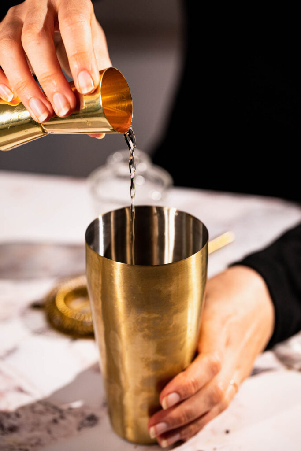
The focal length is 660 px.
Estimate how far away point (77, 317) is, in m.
0.54
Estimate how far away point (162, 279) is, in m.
0.40
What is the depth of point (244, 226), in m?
0.70
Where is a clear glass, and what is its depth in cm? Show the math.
Position in the image: (119, 181)
Edge pixels: (89, 182), (171, 178)
Apparent size = sqrt((171 - 89)^2 + (182 - 178)^2) = 82 px
Physical size: about 8.5 cm
Depth = focal length * physical size / apparent size = 660 * 8.5 / 82 = 68.4 cm
